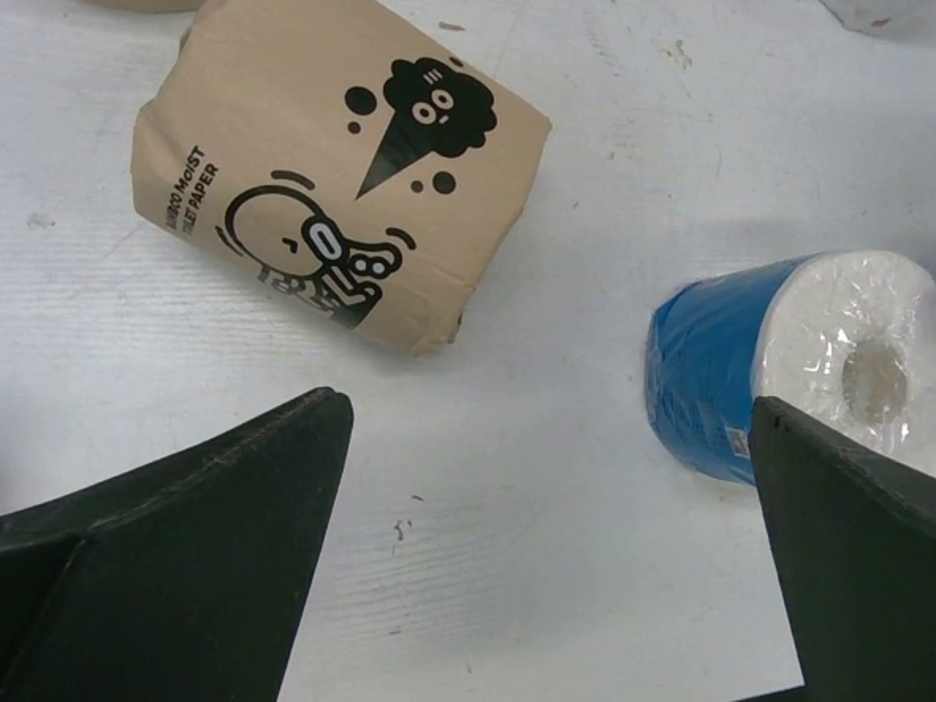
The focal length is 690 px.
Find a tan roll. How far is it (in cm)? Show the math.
Pixel: (336, 179)
Edge pixels: (176, 62), (502, 239)
Apparent size = sqrt((502 - 176)**2 + (239 - 62)**2) = 371 px
Actual size ~ 11.1 cm
Distance from the camera = focal length * actual size / apparent size = 690 * 11.1 / 371 = 20.6 cm
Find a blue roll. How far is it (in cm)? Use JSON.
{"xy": [806, 360], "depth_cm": 26.5}
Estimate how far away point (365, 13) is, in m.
0.23
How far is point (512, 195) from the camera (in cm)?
23.7
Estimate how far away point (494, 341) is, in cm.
33.0
